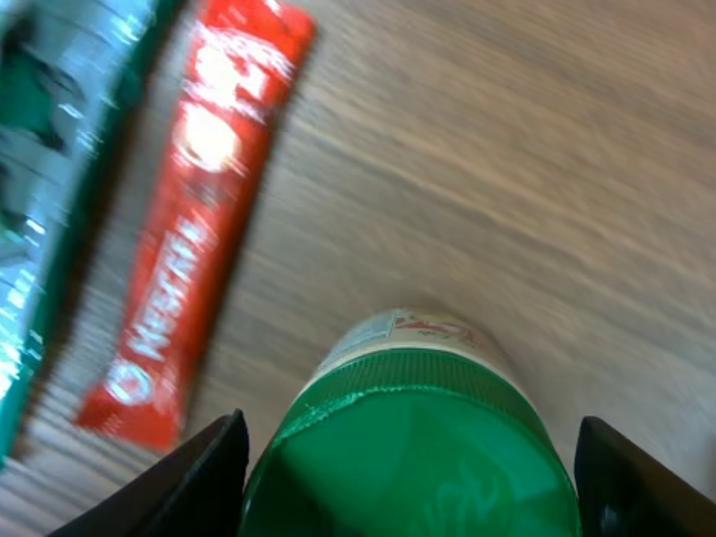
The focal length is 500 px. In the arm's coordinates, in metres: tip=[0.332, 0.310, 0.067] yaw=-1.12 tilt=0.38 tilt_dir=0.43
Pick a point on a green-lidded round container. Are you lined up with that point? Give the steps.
Green-lidded round container: at (411, 453)
Where the gripper would land: (410, 442)
Gap right in the picture ≈ 0.000 m
Gap up in the picture ≈ 0.004 m
Picture right, in the arm's axes = (cos(yaw), sin(yaw)) = (cos(-1.12), sin(-1.12)) = (0.436, -0.900)
Picture up, in the arm's axes = (-sin(yaw), cos(yaw)) = (0.900, 0.436)
Move = gap right × picture right + gap up × picture up = 0.000 × (0.436, -0.900) + 0.004 × (0.900, 0.436) = (0.004, 0.002) m
New position = tip + move = (0.332, 0.310) + (0.004, 0.002) = (0.336, 0.312) m
Length of the move = √(0.004² + 0.002²) = 0.004 m
Lined up (within 0.02 m)? 0.004 < 0.02, so yes
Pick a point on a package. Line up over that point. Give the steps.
Package: at (83, 40)
Where the gripper would land: (410, 442)
Gap right in the picture ≈ -0.102 m
Gap up in the picture ≈ 0.099 m
Picture right, in the arm's axes = (cos(yaw), sin(yaw)) = (cos(-1.12), sin(-1.12)) = (0.436, -0.900)
Picture up, in the arm's axes = (-sin(yaw), cos(yaw)) = (0.900, 0.436)
Move = gap right × picture right + gap up × picture up = -0.102 × (0.436, -0.900) + 0.099 × (0.900, 0.436) = (0.045, 0.135) m
New position = tip + move = (0.332, 0.310) + (0.045, 0.135) = (0.377, 0.445) m
Length of the move = √(0.045² + 0.135²) = 0.142 m
Lined up before moving (within 0.02 m)? 0.142 ≥ 0.02, so no
